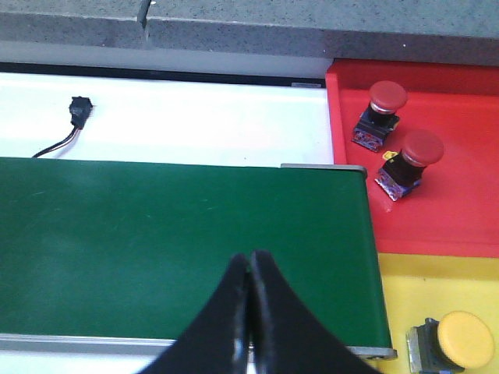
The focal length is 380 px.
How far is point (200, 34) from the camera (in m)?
0.425
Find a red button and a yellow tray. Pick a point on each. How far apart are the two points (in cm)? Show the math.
Red button: at (388, 95), depth ≈ 38.5 cm
Yellow tray: at (423, 286), depth ≈ 36.1 cm
Offset across the image ≈ 18.5 cm
Depth offset = 38.5 - 36.1 = 2.4 cm
Distance = √(offset across the image² + depth offset²) = √(18.5² + 2.4²) = 18.7 cm
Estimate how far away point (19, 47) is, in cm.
46.4
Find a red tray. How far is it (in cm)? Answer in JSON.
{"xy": [447, 217], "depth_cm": 39.7}
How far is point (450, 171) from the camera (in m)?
0.428
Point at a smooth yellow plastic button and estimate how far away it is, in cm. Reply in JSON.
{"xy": [465, 338], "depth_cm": 26.5}
